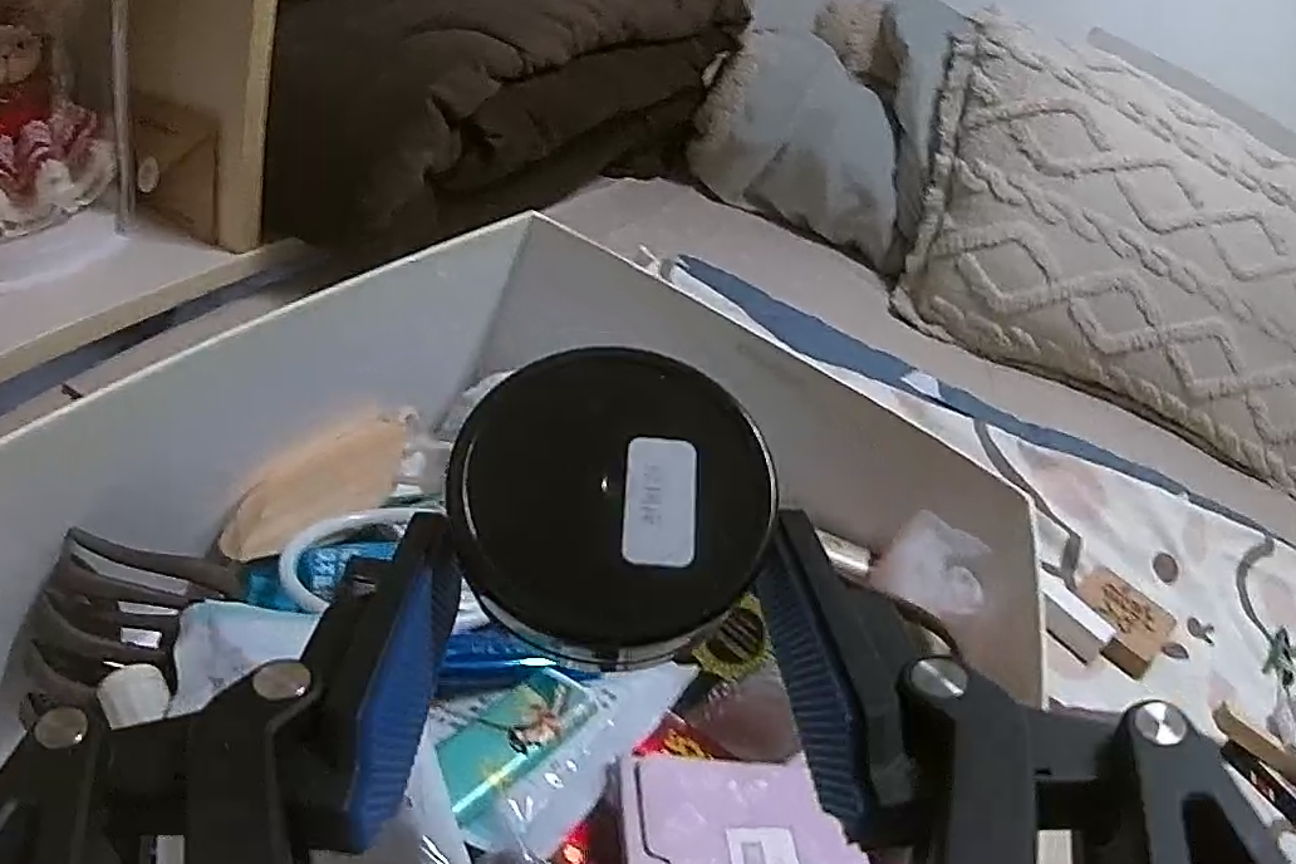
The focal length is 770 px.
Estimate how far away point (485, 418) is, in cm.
11.3
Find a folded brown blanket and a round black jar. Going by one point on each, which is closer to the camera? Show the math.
Folded brown blanket: at (486, 91), depth ≈ 50.2 cm
Round black jar: at (612, 495), depth ≈ 10.6 cm
Compare the depths: 10.6 < 50.2
Answer: round black jar
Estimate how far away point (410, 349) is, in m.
0.30
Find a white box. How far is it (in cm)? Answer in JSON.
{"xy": [172, 430], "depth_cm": 19.4}
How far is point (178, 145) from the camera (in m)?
0.44
